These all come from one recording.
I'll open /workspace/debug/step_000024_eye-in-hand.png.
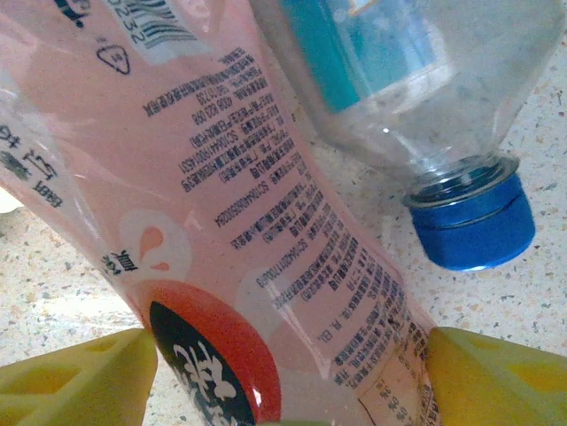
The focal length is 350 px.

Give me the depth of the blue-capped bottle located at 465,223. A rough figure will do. The camera is 90 mm from the blue-capped bottle located at 465,223.
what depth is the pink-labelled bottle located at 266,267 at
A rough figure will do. 70 mm from the camera.
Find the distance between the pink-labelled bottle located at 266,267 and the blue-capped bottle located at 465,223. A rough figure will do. Close to 55 mm.
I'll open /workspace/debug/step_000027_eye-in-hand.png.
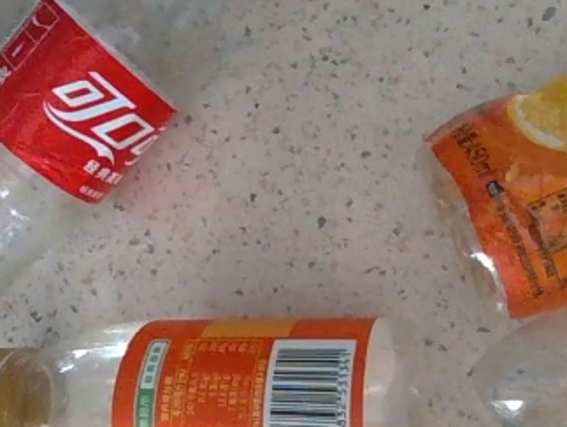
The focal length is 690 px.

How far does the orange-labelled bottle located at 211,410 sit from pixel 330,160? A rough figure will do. The distance is about 105 mm.
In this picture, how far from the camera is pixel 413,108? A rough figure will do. 249 mm, roughly.
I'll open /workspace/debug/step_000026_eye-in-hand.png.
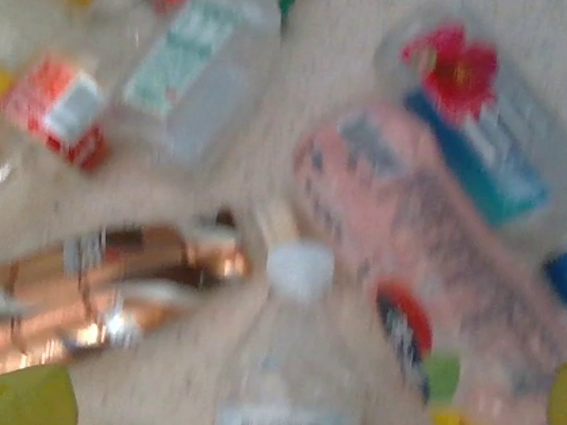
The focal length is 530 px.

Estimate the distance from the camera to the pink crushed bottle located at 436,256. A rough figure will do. That's 214 mm.
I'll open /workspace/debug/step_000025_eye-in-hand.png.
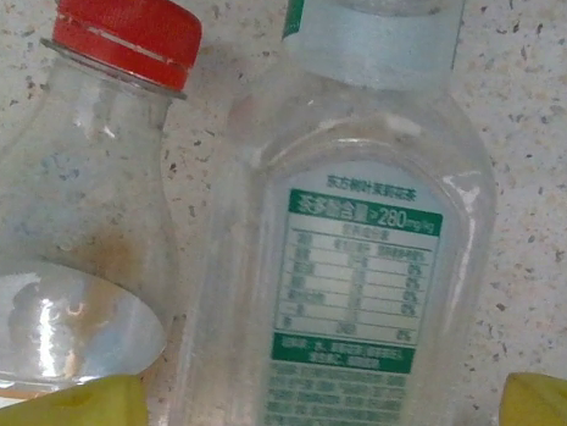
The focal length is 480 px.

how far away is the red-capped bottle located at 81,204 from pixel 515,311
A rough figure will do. It's about 126 mm.
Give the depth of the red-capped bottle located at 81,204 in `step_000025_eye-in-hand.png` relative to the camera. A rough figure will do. The red-capped bottle located at 81,204 in `step_000025_eye-in-hand.png` sits about 113 mm away.
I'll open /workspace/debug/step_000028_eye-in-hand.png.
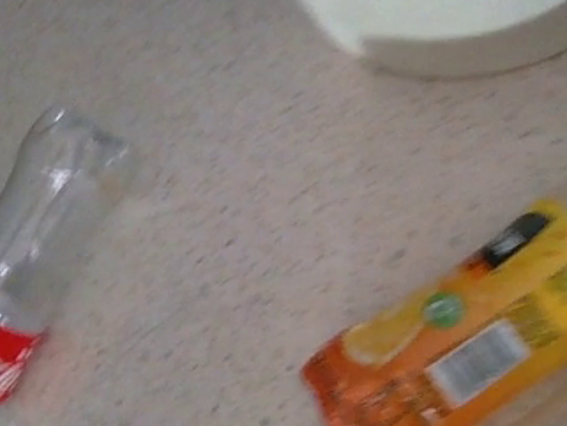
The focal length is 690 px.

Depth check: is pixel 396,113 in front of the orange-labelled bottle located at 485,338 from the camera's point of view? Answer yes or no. no
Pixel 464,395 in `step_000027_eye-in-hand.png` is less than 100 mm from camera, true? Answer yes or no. no
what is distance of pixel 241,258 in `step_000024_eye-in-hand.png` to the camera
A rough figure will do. Around 69 mm.
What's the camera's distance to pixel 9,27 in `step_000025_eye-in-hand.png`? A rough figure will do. Pixel 9,27 in `step_000025_eye-in-hand.png` sits about 147 mm away.
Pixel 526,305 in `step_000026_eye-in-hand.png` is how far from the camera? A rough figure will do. Around 203 mm.
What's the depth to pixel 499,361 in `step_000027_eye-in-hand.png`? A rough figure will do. I'd estimate 192 mm.
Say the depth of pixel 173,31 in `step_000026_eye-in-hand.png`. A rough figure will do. About 273 mm.
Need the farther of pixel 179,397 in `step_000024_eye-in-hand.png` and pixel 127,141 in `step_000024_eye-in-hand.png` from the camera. I think pixel 179,397 in `step_000024_eye-in-hand.png`.
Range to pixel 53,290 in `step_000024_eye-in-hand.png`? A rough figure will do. The depth is 132 mm.
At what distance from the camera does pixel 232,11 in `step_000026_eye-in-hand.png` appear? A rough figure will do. Depth: 278 mm.
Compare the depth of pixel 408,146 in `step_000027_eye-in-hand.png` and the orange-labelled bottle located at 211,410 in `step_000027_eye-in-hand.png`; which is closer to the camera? It looks like the orange-labelled bottle located at 211,410 in `step_000027_eye-in-hand.png` is nearer.
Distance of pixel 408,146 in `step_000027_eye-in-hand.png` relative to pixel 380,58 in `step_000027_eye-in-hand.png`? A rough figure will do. 34 mm
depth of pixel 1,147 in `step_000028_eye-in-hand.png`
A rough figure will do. It's 471 mm away.
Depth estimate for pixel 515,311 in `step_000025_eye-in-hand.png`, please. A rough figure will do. Pixel 515,311 in `step_000025_eye-in-hand.png` sits about 142 mm away.
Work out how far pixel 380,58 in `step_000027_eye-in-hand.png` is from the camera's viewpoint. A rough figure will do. Somewhere near 254 mm.
